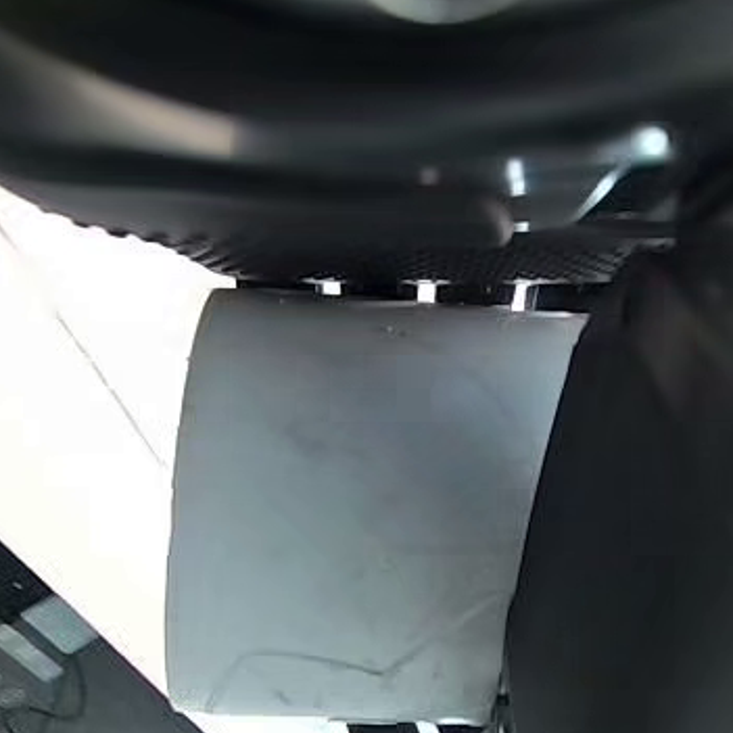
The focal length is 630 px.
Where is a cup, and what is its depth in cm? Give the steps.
Pixel: (345, 500)
Edges: (356, 721), (382, 304)
Size in the image = √((382 - 356)² + (721 - 304)²) = 418 px
Real size ≈ 5.2 cm
Distance = focal length × real size / size in the image = 630 × 5.2 / 418 = 7.8 cm
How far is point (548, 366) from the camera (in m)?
0.08
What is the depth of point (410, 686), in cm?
7.5
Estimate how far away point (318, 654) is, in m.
0.07
